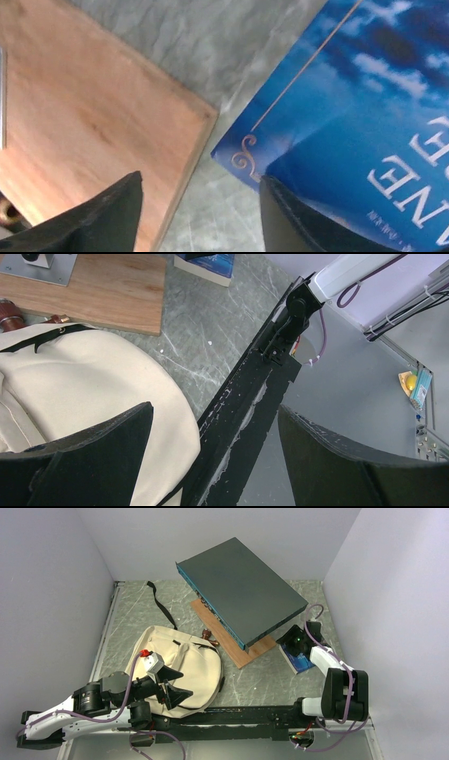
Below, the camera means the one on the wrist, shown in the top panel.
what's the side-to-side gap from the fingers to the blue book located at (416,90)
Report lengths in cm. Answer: Right 6.6 cm.
